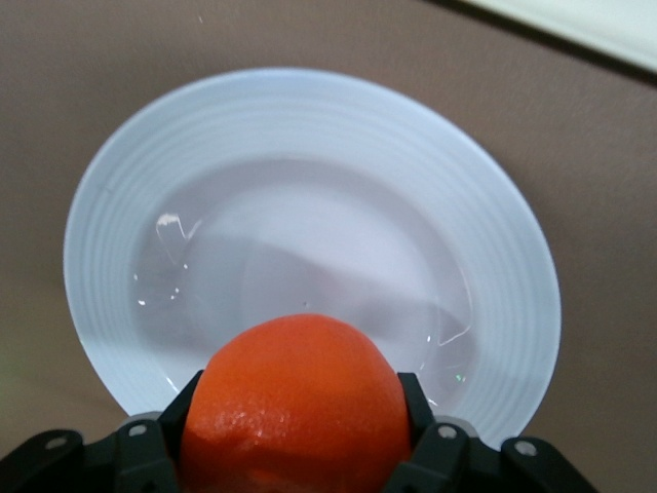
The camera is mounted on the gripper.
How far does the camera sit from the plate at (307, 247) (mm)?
It's 180 millimeters away.
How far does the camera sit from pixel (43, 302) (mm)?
It's 233 millimeters away.
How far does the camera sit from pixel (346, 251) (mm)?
It's 177 millimeters away.
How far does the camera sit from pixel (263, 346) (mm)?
It's 126 millimeters away.
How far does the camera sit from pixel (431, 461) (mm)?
It's 97 millimeters away.
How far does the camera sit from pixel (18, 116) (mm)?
It's 191 millimeters away.
